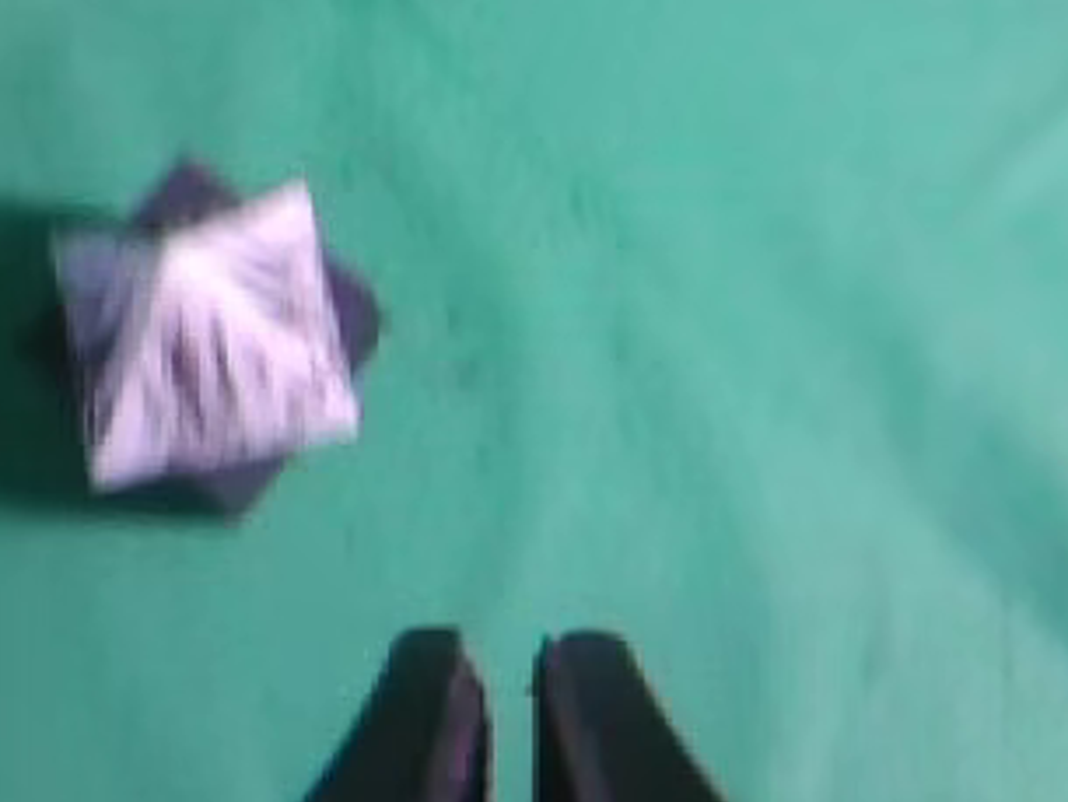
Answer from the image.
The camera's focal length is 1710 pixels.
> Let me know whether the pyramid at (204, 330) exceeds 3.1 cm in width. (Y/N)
Y.
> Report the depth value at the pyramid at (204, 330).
About 14.4 in.
